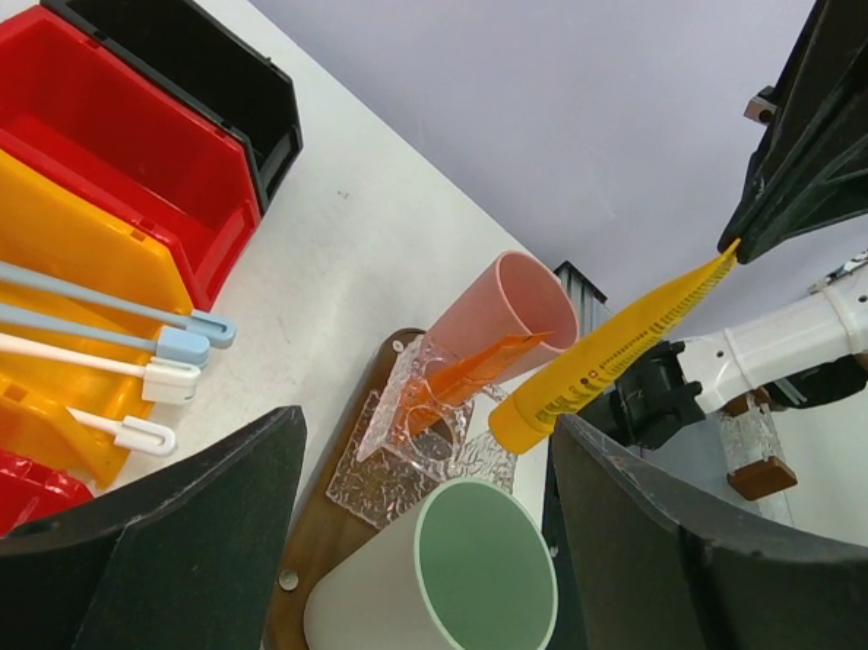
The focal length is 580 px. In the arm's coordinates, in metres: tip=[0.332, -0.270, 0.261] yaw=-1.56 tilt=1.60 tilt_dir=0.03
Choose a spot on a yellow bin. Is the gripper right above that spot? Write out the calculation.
Yellow bin: at (37, 227)
Where the gripper would land: (141, 629)
Offset right in the picture ≈ -0.134 m
Offset up in the picture ≈ 0.168 m
Picture right, in the arm's axes = (cos(yaw), sin(yaw)) = (cos(-1.56), sin(-1.56)) = (0.011, -1.000)
Picture up, in the arm's axes = (-sin(yaw), cos(yaw)) = (1.000, 0.011)
Move = offset right × picture right + offset up × picture up = -0.134 × (0.011, -1.000) + 0.168 × (1.000, 0.011) = (0.167, 0.136) m
New position = tip + move = (0.332, -0.270) + (0.167, 0.136) = (0.499, -0.134) m
Length of the move = √(0.167² + 0.136²) = 0.215 m
Lined up (within 0.02 m)? 0.215 ≥ 0.02, so no
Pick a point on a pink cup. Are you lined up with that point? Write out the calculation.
Pink cup: at (475, 317)
Where the gripper would land: (141, 629)
Offset right in the picture ≈ 0.122 m
Offset up in the picture ≈ 0.208 m
Picture right, in the arm's axes = (cos(yaw), sin(yaw)) = (cos(-1.56), sin(-1.56)) = (0.011, -1.000)
Picture up, in the arm's axes = (-sin(yaw), cos(yaw)) = (1.000, 0.011)
Move = offset right × picture right + offset up × picture up = 0.122 × (0.011, -1.000) + 0.208 × (1.000, 0.011) = (0.209, -0.120) m
New position = tip + move = (0.332, -0.270) + (0.209, -0.120) = (0.541, -0.390) m
Length of the move = √(0.209² + (-0.120)²) = 0.241 m
Lined up (within 0.02 m)? 0.241 ≥ 0.02, so no
